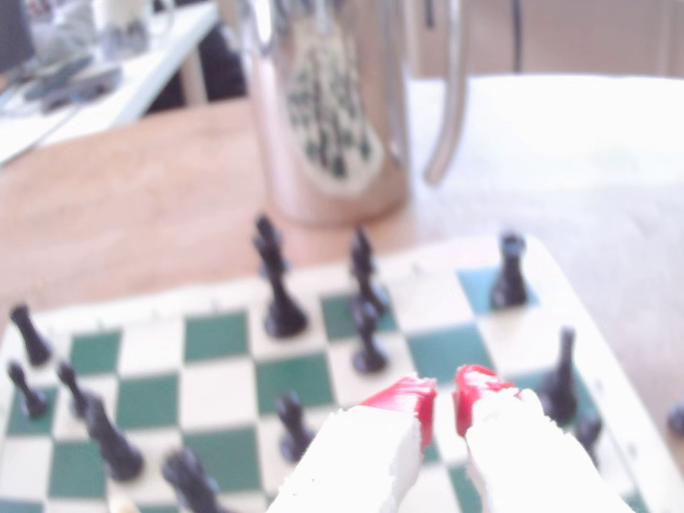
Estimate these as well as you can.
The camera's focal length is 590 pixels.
camera proximity the spot at (x=355, y=130) vs the spot at (x=240, y=386): The spot at (x=240, y=386)
the spot at (x=639, y=317)/the spot at (x=595, y=401) farther from lens: The spot at (x=639, y=317)
closest between the spot at (x=132, y=224) and the spot at (x=568, y=84): The spot at (x=132, y=224)
the spot at (x=92, y=80) z distance from camera: 608 mm
the spot at (x=568, y=84) to the spot at (x=595, y=401) dist: 381 mm
the spot at (x=355, y=130) ↔ the spot at (x=92, y=80) distance: 458 mm
